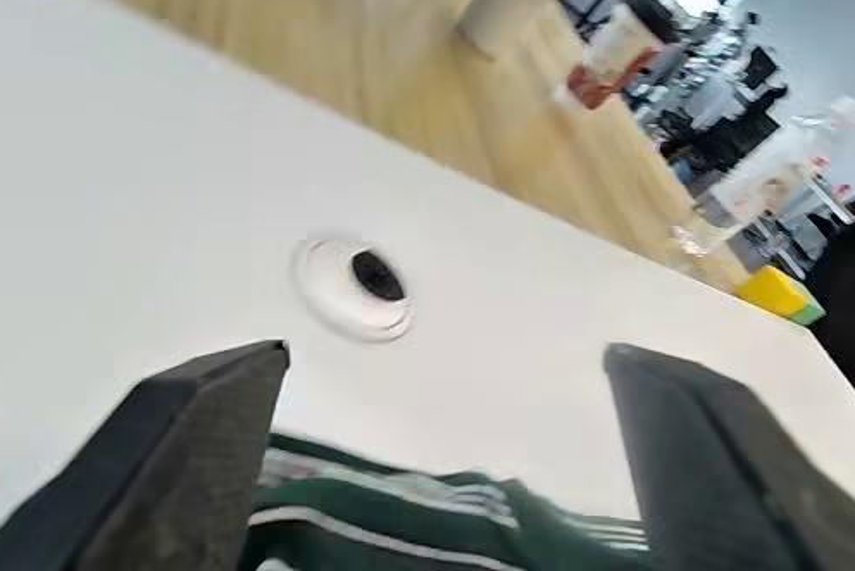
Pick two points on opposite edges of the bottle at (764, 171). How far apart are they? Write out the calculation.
Actual size ≈ 6.6 cm
Edge pixels: (750, 155), (789, 201)
Size in pixels = √((789 − 750)² + (201 − 155)²) = 60 px
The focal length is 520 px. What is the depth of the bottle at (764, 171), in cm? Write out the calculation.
Distance from the camera = focal length × actual size / size in pixels = 520 × 6.6 / 60 = 57.2 cm
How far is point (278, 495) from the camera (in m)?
0.150
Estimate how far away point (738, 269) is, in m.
0.686
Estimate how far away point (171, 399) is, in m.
0.068
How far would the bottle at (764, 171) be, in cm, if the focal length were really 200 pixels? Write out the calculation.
Distance from the camera = focal length × actual size / size in pixels = 200 × 6.6 / 60 = 22.0 cm
